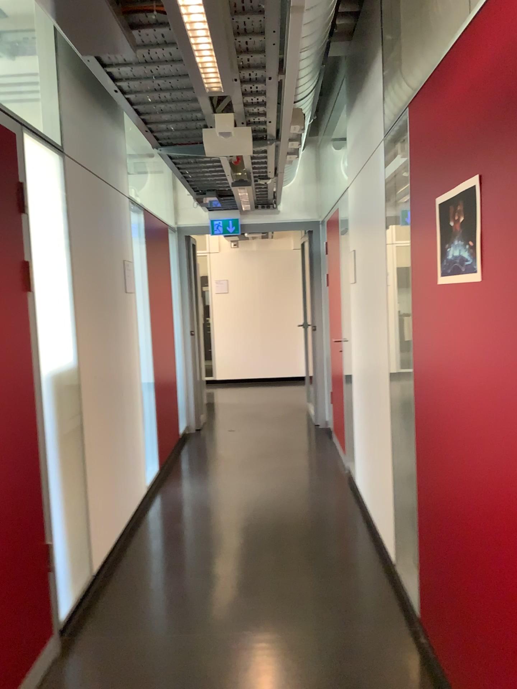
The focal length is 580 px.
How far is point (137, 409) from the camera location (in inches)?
158

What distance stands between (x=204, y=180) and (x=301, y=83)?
164cm

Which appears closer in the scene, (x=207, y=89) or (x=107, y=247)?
(x=207, y=89)

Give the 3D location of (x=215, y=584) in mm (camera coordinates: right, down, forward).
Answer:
(-221, 1211, 2887)

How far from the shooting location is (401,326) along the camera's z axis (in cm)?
262

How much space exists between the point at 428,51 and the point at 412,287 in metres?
1.01

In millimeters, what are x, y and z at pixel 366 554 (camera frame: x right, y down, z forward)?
(578, 1150, 3125)

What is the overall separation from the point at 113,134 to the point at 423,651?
10.5 feet

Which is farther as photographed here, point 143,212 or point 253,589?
point 143,212

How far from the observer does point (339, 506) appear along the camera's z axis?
12.6 ft

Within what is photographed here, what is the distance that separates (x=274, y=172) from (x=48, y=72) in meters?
2.08

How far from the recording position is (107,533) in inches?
125

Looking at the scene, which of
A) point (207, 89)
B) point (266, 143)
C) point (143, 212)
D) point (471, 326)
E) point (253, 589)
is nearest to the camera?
point (471, 326)

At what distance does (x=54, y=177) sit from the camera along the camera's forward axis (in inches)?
103

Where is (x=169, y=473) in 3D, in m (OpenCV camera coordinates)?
(-0.73, 1.07, 4.68)

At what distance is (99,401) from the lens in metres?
3.11

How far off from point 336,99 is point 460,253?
2124mm

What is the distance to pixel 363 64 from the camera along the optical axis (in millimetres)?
3172

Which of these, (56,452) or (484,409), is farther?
(56,452)

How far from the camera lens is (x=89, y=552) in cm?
288

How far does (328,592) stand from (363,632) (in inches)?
13.7

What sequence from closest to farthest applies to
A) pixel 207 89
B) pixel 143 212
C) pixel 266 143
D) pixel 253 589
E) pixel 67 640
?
1. pixel 207 89
2. pixel 67 640
3. pixel 253 589
4. pixel 266 143
5. pixel 143 212

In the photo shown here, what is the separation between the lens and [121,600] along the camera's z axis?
2.77 metres
